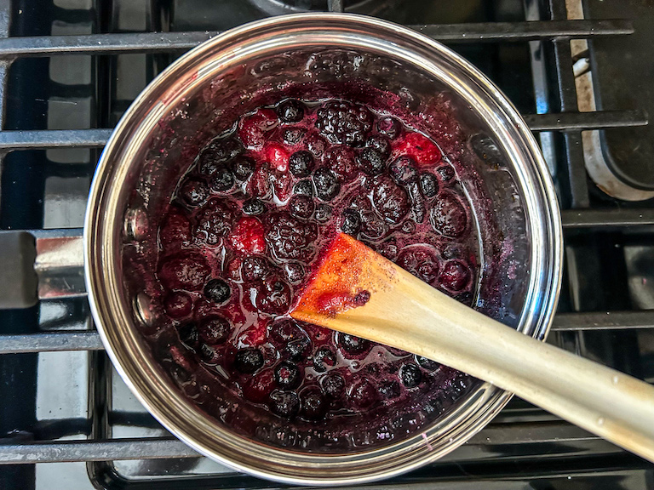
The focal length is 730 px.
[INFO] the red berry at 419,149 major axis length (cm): 1.8
